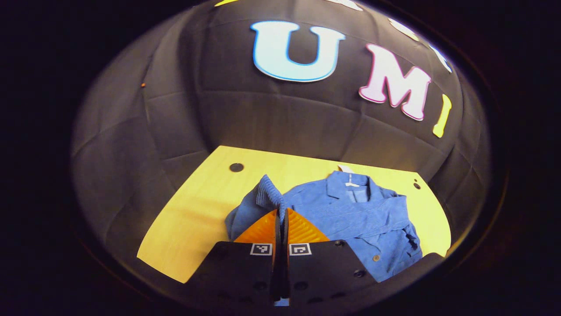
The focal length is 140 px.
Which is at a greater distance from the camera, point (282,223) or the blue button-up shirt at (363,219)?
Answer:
The blue button-up shirt at (363,219)
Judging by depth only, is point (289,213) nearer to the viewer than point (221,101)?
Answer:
Yes
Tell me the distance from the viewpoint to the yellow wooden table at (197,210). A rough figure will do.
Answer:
About 31 cm
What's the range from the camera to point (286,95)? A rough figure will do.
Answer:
About 43 cm
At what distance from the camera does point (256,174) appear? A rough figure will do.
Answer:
About 48 cm
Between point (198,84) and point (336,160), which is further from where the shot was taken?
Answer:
Point (336,160)
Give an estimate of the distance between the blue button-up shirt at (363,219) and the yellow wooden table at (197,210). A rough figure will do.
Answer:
About 44 cm
